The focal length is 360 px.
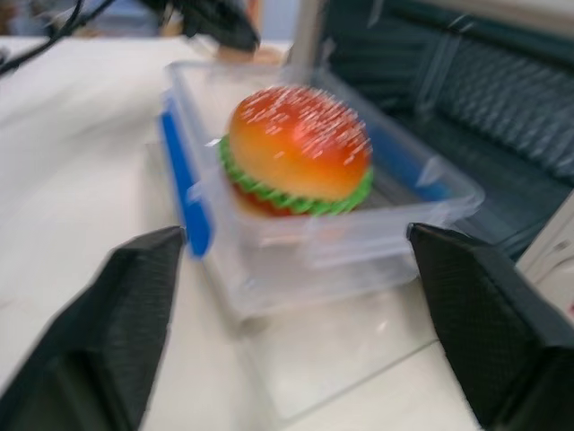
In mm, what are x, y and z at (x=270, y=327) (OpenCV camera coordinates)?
(-7, 71, 220)

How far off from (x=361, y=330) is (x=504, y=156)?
274mm

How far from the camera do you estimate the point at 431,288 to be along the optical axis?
3.48 inches

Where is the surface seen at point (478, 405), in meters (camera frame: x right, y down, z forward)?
(0.038, 0.037, 0.068)

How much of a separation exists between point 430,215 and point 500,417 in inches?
5.49

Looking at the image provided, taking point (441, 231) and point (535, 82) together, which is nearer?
point (441, 231)

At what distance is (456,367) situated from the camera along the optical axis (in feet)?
0.245

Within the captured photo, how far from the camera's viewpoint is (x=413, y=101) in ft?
1.451

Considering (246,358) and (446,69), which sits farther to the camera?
(446,69)

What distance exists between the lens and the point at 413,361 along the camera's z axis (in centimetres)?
21.5

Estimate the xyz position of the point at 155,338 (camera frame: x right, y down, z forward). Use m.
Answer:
(-0.027, 0.027, 0.076)

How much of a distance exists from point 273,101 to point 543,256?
0.176 metres

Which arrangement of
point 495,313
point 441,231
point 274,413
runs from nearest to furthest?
point 495,313 → point 441,231 → point 274,413

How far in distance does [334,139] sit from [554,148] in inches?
10.26

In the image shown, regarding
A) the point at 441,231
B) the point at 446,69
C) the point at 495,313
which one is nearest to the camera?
the point at 495,313

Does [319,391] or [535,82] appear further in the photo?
[535,82]

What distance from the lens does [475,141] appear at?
39.8cm

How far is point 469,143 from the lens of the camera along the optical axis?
0.401m

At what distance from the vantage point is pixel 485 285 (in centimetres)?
6.6

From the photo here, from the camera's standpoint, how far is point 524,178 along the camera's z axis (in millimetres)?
356

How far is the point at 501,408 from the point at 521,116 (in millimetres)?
374

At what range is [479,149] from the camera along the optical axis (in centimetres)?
39.3

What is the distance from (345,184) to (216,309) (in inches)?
4.43
